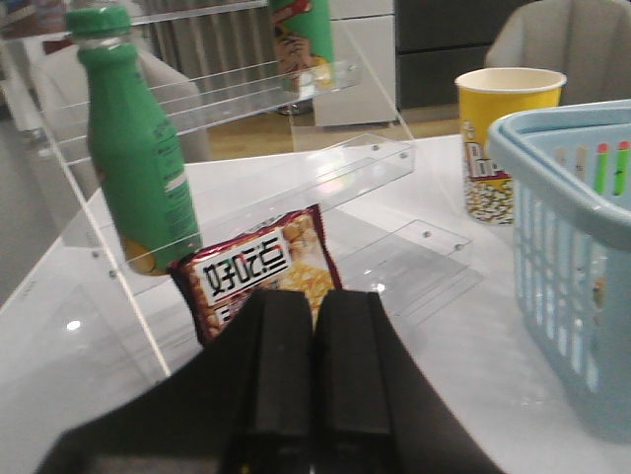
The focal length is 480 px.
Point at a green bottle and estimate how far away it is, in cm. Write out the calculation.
Position in the image: (134, 148)
Opposite edges: (90, 150), (172, 125)
Size in pixels = √((172 - 90)² + (150 - 125)²) = 86 px
True size ≈ 6.1 cm
Depth = focal length · true size / size in pixels = 480 · 6.1 / 86 = 34.0 cm
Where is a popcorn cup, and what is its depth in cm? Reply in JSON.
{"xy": [491, 93], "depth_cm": 54.2}
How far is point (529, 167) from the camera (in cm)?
32.7
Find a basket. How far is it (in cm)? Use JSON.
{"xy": [564, 155], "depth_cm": 42.9}
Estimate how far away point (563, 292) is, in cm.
35.3
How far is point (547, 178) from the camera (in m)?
0.305
